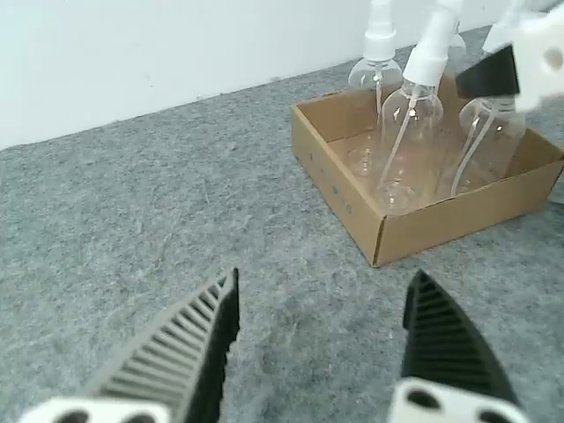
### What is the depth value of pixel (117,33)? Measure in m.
The camera is 0.386 metres from pixel (117,33).

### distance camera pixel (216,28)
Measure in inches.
Roughly 16.5 inches.

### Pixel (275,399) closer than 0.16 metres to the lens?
Nope

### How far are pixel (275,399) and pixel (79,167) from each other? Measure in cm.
Around 26.7 centimetres, point to point.

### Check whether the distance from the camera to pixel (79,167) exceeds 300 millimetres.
Yep

